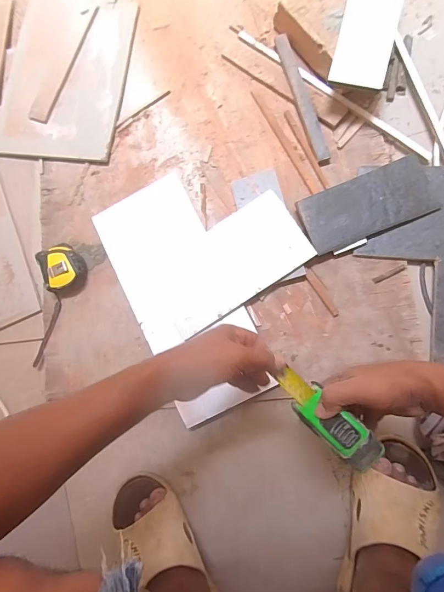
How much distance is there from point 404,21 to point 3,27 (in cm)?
77.7

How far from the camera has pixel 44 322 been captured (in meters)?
0.61

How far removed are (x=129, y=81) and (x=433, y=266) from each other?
0.62 meters

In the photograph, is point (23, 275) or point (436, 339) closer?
point (436, 339)

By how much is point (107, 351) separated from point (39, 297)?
0.16 metres

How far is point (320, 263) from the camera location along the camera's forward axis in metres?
0.57

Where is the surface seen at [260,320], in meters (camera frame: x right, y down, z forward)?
(0.062, 0.040, 0.567)

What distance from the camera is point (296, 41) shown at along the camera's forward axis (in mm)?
605

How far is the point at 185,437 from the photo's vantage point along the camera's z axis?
55.8cm

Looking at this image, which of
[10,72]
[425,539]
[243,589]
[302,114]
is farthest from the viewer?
[10,72]

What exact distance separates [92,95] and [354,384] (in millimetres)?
667

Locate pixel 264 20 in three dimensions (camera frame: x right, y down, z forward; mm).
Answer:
(76, -493, 643)

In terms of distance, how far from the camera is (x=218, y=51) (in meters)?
0.65

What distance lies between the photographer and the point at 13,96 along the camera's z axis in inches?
27.10

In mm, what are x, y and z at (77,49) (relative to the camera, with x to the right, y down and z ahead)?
(-272, -465, 675)

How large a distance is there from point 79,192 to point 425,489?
72.3 cm

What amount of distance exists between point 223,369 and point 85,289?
0.38 metres

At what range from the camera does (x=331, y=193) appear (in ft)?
1.83

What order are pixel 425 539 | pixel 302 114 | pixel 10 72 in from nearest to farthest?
pixel 425 539, pixel 302 114, pixel 10 72

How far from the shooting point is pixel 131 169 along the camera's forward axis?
0.64 metres

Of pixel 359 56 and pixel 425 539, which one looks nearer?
pixel 425 539

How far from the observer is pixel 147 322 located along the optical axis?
0.58 m

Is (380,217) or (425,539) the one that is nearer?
(425,539)
